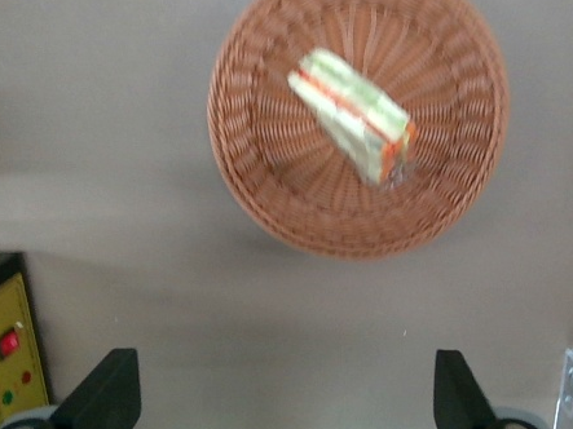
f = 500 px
[request] What is the direct line distance between point (489, 419) and the basket at (439, 67)?
(a) 133 centimetres
(b) 227 centimetres
(c) 45 centimetres
(d) 78 centimetres
[reply] c
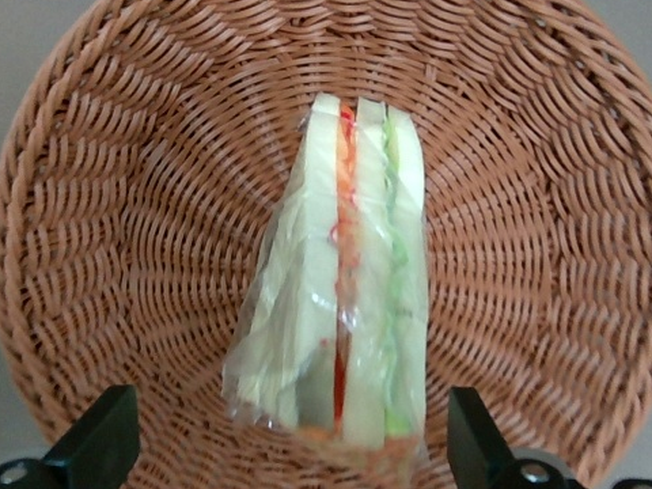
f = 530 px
[request] What is the direct line distance between the basket at (143, 165) and the sandwich at (347, 287)?
(a) 7 centimetres
(b) 14 centimetres
[reply] b
